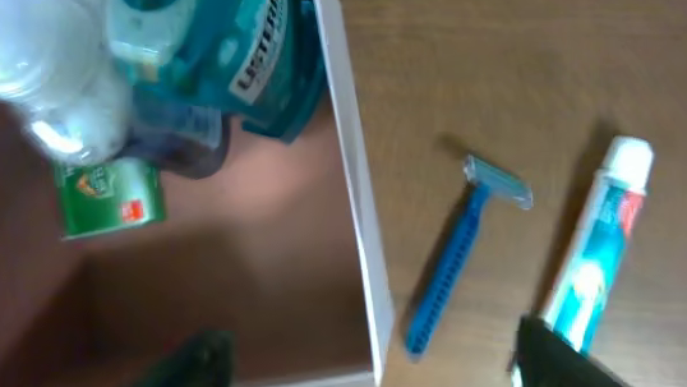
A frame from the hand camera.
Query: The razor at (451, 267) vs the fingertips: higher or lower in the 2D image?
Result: higher
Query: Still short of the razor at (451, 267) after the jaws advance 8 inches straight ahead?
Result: no
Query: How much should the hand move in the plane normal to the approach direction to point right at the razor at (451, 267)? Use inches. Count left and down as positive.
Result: (-1.9, 2.6)
